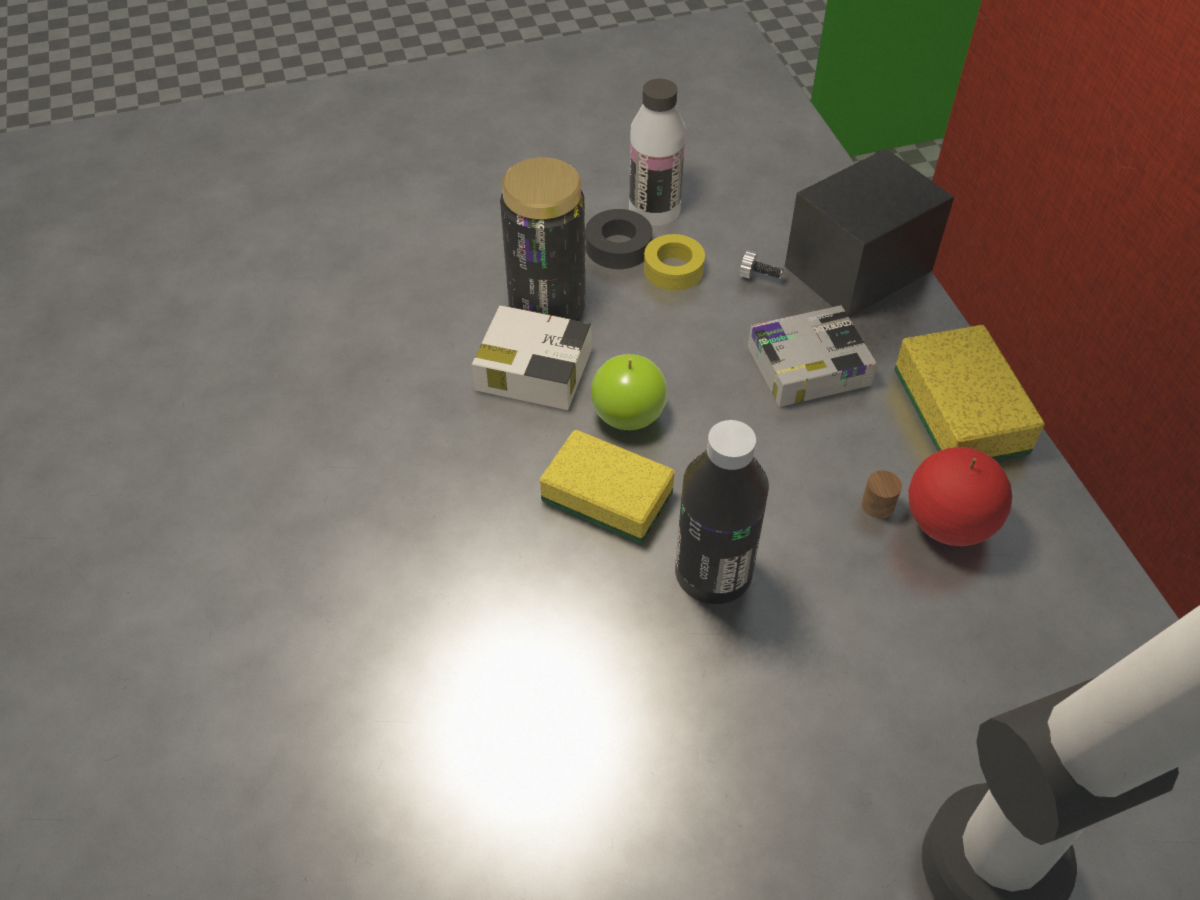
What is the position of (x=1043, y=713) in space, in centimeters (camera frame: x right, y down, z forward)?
(22.0, 13.1, 58.2)

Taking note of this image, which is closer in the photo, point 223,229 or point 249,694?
point 249,694

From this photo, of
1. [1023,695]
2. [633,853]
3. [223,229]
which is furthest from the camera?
[223,229]

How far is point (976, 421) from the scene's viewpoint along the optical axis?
2.956ft

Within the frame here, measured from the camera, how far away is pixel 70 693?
31.43 inches

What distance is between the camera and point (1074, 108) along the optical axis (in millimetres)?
1329

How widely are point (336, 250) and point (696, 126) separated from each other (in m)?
0.389

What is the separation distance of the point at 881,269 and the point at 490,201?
0.375 m

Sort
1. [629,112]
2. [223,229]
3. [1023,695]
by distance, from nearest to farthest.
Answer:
[1023,695]
[223,229]
[629,112]

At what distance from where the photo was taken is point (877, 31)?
2.431m

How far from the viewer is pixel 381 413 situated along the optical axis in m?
0.955

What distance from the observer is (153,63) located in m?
2.915

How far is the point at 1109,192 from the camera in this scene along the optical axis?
130.4 centimetres

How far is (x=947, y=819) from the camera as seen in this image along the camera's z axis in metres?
0.708

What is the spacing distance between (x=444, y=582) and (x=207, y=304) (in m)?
0.371

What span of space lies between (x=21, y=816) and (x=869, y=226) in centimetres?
75.8

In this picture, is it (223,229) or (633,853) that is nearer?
(633,853)

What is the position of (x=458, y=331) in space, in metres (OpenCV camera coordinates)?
(-0.122, -0.102, 1.014)

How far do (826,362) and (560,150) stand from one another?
1.271 feet

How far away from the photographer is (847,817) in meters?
0.744

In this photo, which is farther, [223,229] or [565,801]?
[223,229]

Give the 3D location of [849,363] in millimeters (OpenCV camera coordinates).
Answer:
(203, -70, 952)

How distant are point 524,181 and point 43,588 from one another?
0.471 metres
